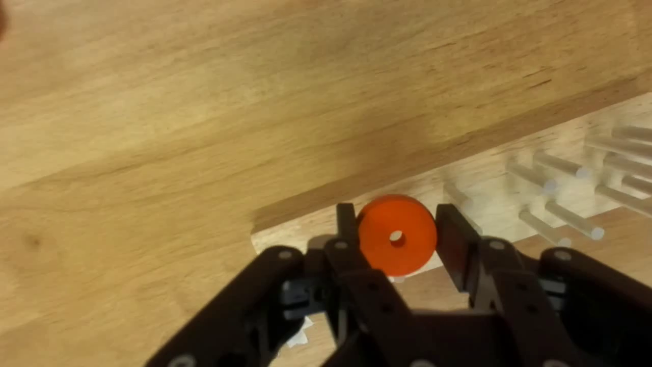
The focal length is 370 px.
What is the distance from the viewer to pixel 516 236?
202mm

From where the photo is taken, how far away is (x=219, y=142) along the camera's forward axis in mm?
199

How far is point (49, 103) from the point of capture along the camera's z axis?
7.62 inches

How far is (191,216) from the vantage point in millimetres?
210

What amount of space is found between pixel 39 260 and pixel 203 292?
0.10 m

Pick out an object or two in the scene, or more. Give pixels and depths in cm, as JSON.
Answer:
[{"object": "rack", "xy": [300, 224], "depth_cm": 19.8}, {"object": "orange disk", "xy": [376, 250], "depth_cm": 16.2}]

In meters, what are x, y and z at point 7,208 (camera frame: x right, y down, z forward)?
(-0.178, 0.013, 0.208)

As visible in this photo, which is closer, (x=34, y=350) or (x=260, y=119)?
(x=260, y=119)

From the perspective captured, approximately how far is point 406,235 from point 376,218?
1.5 centimetres

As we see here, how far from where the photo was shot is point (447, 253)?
0.499ft

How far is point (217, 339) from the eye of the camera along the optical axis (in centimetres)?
8.4

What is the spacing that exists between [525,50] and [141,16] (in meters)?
0.19

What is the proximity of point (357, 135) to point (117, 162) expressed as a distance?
13.0cm

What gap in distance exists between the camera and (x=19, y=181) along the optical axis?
0.20 m

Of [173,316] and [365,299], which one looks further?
[173,316]

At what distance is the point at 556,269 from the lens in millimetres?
114

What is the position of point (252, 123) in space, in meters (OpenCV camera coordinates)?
(-0.040, -0.033, 0.197)

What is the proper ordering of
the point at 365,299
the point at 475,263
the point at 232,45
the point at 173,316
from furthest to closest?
1. the point at 173,316
2. the point at 232,45
3. the point at 475,263
4. the point at 365,299
